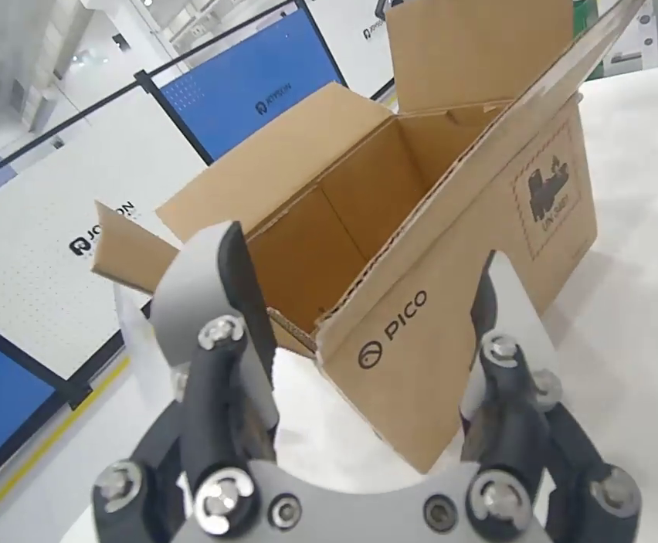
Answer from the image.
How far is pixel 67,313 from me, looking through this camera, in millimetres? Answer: About 2111 mm.
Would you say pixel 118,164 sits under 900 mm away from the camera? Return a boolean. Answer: False
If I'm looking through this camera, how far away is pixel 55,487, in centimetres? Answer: About 167.3 cm.
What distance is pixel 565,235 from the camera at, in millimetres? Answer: About 318 mm.
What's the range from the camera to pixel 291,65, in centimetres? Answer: About 277.7 cm.
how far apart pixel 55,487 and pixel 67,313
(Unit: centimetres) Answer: About 86.3 cm.
